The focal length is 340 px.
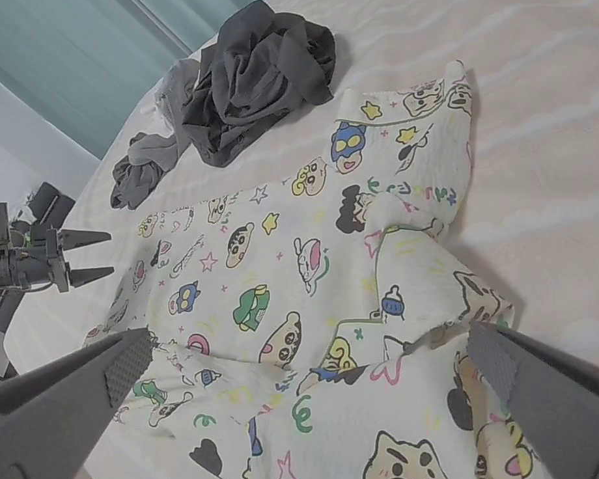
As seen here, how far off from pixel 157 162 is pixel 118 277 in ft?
0.834

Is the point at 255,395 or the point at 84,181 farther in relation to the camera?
the point at 84,181

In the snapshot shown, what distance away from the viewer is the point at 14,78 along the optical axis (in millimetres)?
1890

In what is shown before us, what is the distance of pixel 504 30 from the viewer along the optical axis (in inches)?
10.32

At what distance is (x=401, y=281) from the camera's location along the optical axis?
0.186 metres

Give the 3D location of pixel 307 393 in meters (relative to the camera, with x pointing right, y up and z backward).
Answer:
(0.005, -0.096, -0.208)

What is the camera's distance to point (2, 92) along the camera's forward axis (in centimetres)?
197.1

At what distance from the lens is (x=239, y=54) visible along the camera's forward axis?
416 millimetres

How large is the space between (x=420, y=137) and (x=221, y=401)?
271 millimetres

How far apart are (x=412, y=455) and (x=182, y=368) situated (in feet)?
0.744

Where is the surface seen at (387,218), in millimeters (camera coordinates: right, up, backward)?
(57, 12, -215)

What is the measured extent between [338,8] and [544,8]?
0.420 metres

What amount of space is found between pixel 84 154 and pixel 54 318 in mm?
2361

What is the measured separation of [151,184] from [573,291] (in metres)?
0.714

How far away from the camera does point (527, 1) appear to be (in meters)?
0.255

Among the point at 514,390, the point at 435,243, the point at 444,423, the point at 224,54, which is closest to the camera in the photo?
the point at 514,390

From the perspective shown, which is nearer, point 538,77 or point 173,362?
point 538,77

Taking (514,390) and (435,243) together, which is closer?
(514,390)

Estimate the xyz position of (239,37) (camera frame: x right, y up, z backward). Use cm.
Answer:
(-8.9, 29.2, -43.1)

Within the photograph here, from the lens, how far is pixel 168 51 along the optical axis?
5.254ft

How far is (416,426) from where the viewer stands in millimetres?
145

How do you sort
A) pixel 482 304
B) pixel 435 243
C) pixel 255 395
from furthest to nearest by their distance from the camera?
pixel 255 395 → pixel 435 243 → pixel 482 304

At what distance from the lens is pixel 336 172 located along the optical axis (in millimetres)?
316
